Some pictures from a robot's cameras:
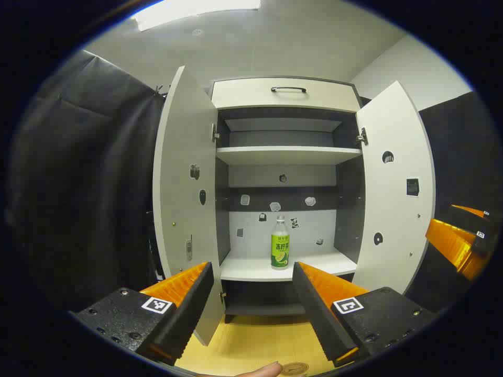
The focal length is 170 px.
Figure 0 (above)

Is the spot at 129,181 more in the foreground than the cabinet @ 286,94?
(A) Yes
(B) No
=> B
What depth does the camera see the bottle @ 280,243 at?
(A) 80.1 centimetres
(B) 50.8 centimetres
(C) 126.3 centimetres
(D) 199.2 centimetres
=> B
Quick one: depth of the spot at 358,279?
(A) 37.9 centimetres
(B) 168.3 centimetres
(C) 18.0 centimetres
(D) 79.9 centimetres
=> A
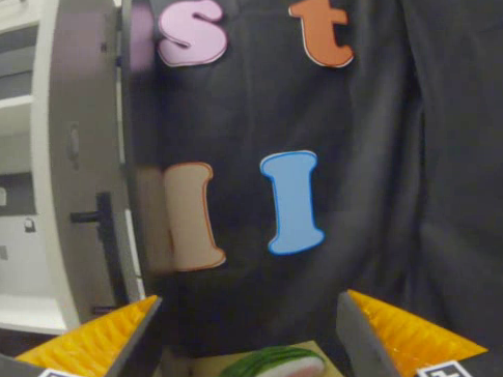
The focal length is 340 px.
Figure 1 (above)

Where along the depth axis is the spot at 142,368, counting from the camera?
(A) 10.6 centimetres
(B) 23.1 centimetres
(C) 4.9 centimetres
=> A
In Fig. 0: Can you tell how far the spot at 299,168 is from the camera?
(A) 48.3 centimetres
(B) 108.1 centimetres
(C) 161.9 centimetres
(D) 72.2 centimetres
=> D
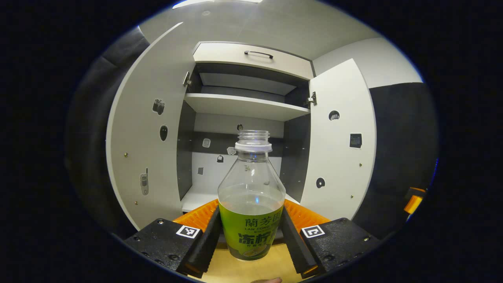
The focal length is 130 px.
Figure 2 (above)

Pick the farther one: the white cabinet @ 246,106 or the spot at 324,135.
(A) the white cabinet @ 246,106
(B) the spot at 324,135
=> A
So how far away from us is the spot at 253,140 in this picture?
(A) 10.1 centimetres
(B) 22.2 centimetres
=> A
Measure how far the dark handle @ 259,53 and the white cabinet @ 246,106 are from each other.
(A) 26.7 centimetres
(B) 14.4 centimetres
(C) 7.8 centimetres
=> A
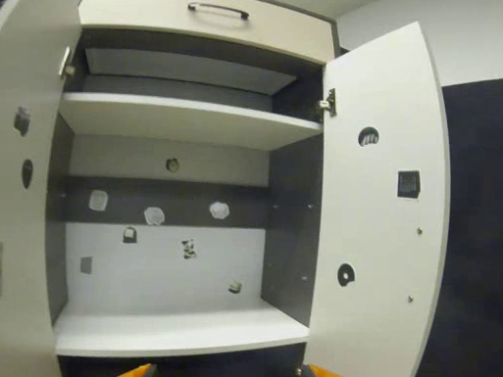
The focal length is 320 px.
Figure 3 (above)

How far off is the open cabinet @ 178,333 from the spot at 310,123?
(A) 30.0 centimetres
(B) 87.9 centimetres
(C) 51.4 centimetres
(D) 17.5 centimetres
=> C
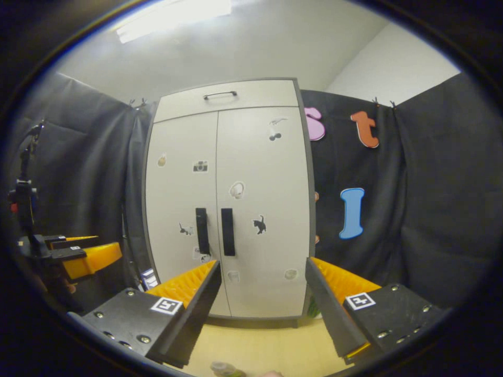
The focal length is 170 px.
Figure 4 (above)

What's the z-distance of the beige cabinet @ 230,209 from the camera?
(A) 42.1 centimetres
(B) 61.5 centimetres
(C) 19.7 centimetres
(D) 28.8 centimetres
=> A
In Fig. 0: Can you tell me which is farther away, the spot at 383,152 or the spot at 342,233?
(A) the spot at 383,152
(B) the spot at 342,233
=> B
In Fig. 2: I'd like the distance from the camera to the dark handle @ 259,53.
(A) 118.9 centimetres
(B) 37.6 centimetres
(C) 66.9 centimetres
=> B
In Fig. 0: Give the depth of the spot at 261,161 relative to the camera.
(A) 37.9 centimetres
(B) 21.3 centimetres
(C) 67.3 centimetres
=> C
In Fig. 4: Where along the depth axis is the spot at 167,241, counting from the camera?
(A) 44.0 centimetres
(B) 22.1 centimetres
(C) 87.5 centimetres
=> A
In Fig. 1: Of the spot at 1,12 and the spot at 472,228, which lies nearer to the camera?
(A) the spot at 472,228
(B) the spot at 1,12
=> B
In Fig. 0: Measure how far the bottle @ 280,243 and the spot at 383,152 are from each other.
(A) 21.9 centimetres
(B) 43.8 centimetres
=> B
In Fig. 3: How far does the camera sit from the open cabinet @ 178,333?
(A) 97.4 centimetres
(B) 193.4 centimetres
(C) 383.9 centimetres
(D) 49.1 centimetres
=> D
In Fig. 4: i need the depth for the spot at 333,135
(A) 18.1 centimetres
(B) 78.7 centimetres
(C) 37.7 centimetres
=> B
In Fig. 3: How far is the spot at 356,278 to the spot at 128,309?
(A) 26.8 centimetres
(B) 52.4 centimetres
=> B
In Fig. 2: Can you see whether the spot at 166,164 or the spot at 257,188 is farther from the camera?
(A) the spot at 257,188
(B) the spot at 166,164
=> B
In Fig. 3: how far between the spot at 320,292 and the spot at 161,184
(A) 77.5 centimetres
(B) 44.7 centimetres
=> B
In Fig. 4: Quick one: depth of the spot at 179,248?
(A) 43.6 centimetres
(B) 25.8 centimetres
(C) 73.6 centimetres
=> A
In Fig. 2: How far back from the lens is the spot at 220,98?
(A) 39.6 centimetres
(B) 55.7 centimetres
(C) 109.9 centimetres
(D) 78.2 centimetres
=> A
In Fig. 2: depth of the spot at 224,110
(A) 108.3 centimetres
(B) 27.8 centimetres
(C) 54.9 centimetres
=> C
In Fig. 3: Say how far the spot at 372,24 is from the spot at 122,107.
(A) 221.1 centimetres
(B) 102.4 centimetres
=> A
